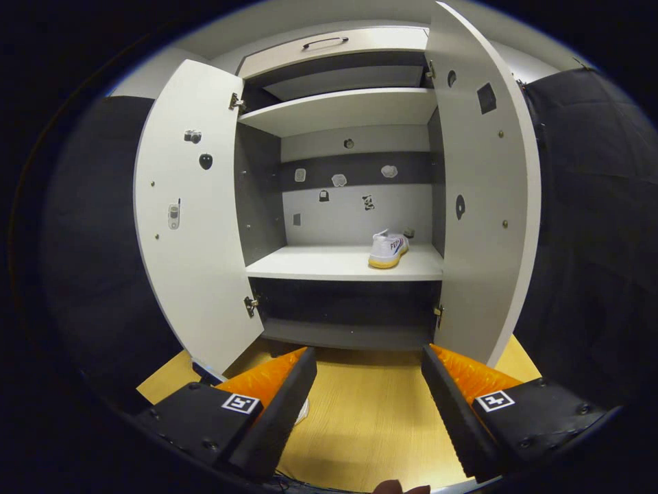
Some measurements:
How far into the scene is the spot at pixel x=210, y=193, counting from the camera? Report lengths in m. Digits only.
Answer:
0.394
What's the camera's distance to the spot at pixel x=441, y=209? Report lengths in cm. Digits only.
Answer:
48.3
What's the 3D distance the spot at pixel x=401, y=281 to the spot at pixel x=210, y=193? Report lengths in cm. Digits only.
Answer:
62.2
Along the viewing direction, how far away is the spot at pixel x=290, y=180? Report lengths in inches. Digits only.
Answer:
28.1
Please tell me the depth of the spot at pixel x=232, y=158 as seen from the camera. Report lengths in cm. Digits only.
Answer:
44.6
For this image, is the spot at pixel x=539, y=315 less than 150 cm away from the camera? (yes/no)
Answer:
Yes
